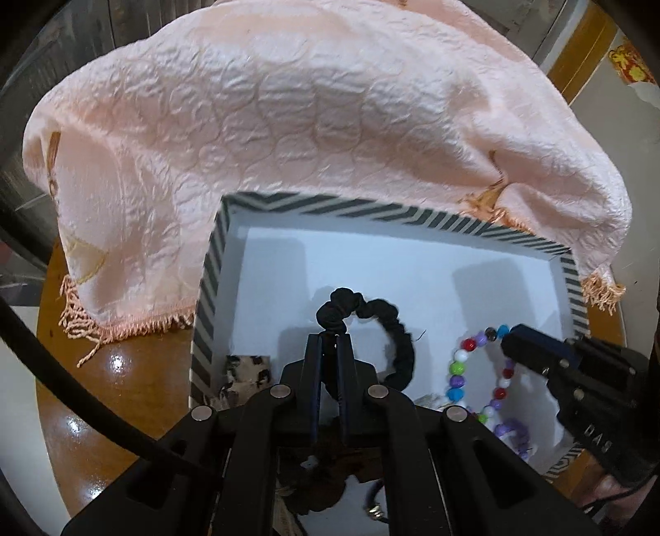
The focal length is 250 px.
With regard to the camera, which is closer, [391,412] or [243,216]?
[391,412]

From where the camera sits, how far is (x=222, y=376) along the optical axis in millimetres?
119

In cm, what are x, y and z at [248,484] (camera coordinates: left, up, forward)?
(1.9, -4.8, 4.2)

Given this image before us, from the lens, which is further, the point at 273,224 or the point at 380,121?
the point at 273,224

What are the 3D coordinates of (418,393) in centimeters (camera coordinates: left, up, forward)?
(-5.6, -7.4, 14.2)

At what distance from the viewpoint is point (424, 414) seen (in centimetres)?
7.1

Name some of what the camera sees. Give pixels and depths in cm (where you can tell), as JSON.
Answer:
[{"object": "multicolored bead bracelet", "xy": [458, 371]}, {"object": "pink cloth", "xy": [289, 144], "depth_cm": 14.3}, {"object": "striped box", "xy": [208, 289], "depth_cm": 11.3}, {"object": "black scrunchie", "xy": [396, 330], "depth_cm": 14.3}]

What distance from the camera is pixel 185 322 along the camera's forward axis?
135mm

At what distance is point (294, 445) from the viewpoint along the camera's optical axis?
0.068m

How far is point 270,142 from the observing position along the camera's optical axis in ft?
0.451

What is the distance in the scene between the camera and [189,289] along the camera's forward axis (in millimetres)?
141

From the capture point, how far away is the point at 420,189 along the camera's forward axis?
0.663ft

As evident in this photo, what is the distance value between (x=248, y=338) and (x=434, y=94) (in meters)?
0.183

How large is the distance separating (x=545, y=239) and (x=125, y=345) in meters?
0.350

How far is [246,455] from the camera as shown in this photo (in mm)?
51

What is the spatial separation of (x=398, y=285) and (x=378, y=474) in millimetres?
120

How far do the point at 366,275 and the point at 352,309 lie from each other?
0.101 ft

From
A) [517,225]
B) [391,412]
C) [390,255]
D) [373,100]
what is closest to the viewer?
[391,412]
